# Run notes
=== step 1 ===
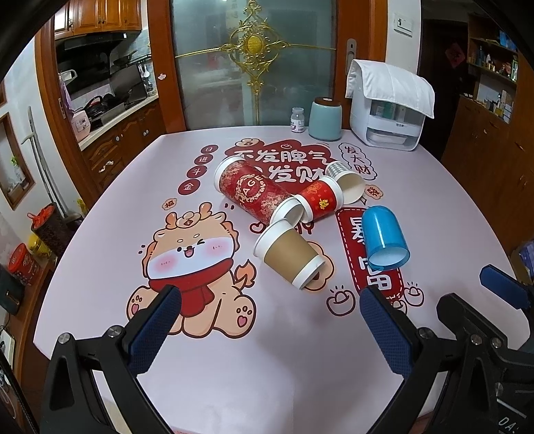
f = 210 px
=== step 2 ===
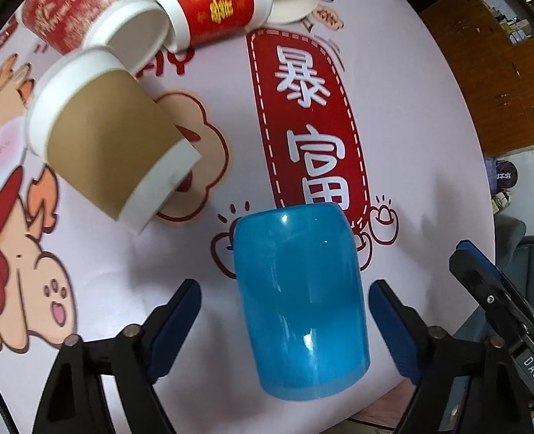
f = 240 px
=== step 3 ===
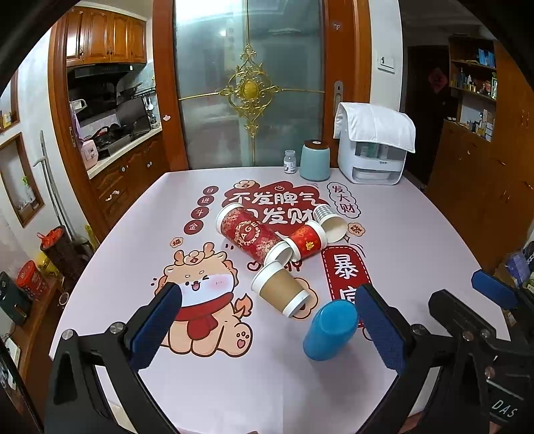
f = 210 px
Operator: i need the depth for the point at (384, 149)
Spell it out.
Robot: sixty-three centimetres
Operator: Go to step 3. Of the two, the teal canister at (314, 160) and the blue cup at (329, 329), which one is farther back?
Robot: the teal canister
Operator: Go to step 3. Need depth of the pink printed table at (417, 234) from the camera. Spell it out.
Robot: forty-nine centimetres
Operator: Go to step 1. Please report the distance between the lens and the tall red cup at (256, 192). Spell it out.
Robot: thirty-five centimetres
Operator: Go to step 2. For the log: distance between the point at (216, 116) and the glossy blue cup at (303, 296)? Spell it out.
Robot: thirteen centimetres
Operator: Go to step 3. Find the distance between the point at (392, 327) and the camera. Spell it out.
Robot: seven centimetres
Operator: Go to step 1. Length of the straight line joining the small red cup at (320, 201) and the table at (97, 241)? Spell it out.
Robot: forty-eight centimetres
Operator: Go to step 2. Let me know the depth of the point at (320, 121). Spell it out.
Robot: eighteen centimetres
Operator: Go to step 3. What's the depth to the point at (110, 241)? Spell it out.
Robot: forty-nine centimetres
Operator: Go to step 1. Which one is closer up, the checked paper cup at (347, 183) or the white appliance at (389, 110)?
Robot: the checked paper cup
